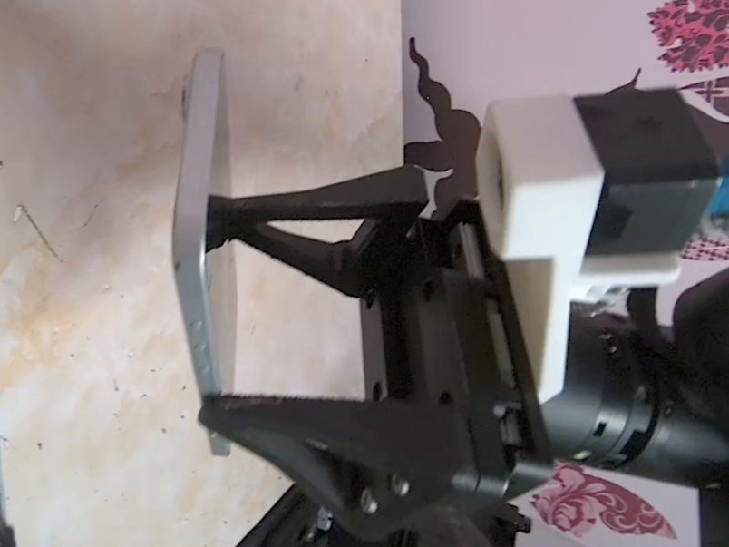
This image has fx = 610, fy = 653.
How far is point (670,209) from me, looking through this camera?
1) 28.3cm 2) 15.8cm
2
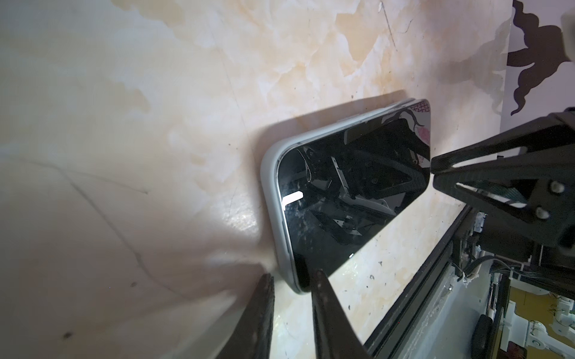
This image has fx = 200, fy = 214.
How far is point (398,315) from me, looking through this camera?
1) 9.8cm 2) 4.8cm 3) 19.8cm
3
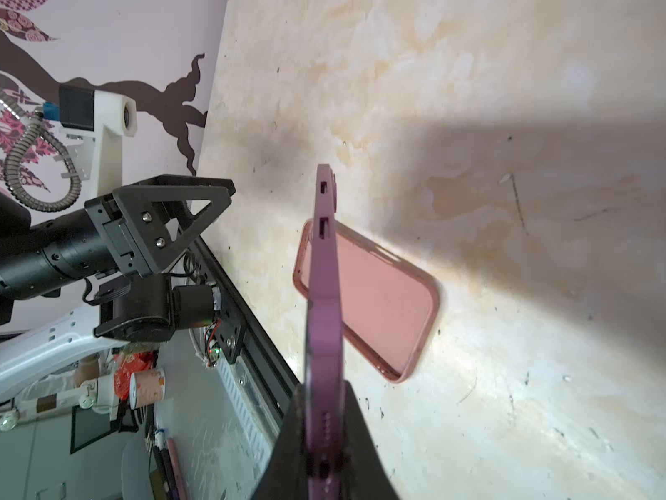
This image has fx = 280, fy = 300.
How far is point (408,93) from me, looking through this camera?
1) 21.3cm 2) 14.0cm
1
